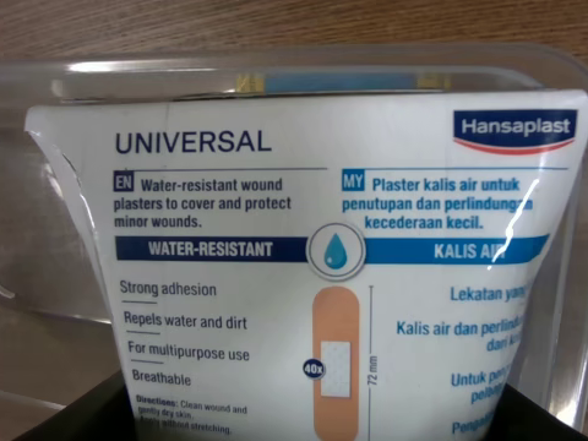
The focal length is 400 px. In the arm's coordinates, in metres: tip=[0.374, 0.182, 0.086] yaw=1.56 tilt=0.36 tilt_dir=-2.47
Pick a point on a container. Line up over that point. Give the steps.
Container: at (18, 347)
Spot straight below the gripper: (362, 262)
Offset right in the picture ≈ -0.221 m
Offset up in the picture ≈ -0.072 m
Picture right, in the arm's axes = (cos(yaw), sin(yaw)) = (cos(1.56), sin(1.56)) = (0.011, 1.000)
Picture up, in the arm's axes = (-sin(yaw), cos(yaw)) = (-1.000, 0.011)
Move = offset right × picture right + offset up × picture up = -0.221 × (0.011, 1.000) + (-0.072) × (-1.000, 0.011) = (0.070, -0.222) m
Target = tip + move = (0.374, 0.182) + (0.070, -0.222) = (0.444, -0.040) m
Distance to move = √(0.070² + (-0.222)²) = 0.233 m
Lined up to begin with (within 0.02 m)? 0.233 ≥ 0.02, so no
